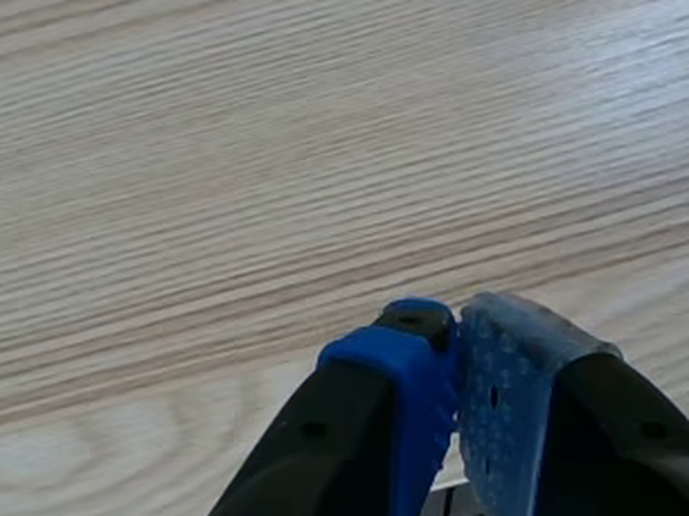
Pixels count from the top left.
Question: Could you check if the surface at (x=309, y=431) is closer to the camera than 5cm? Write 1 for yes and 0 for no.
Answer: 0

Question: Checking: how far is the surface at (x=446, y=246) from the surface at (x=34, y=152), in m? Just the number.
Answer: 0.100

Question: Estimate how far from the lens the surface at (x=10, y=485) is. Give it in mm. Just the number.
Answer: 197

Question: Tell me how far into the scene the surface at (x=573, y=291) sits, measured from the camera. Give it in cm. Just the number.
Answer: 19.2

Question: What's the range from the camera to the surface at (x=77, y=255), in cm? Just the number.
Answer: 20.7

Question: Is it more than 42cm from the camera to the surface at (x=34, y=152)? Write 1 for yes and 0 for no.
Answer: 0

